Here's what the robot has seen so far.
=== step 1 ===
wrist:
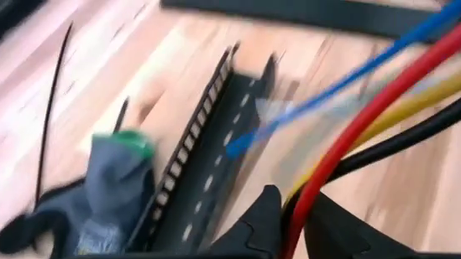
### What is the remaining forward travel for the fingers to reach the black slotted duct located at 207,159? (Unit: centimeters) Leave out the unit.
16.1

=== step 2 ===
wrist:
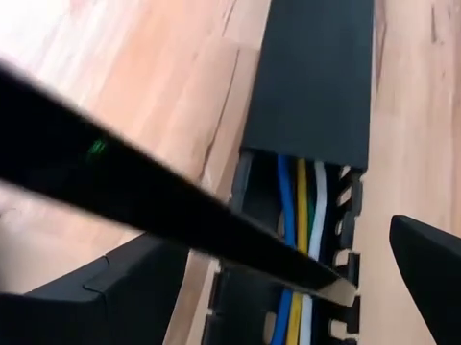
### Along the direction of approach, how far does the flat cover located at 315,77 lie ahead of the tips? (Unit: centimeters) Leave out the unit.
4.5

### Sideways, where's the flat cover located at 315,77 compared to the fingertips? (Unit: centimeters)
right by 1.2

